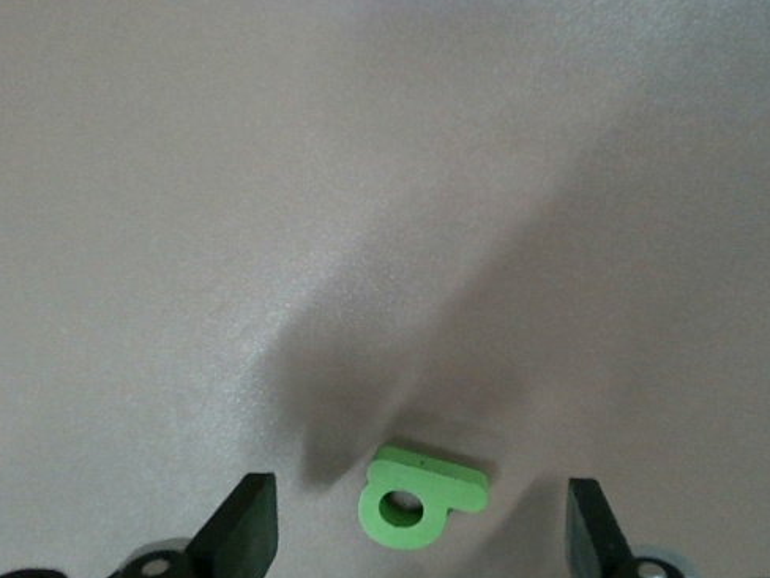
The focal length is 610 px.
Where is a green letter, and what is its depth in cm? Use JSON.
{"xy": [418, 495], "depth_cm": 16.3}
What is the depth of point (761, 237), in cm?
15.8
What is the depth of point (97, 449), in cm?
17.2
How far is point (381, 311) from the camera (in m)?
0.164
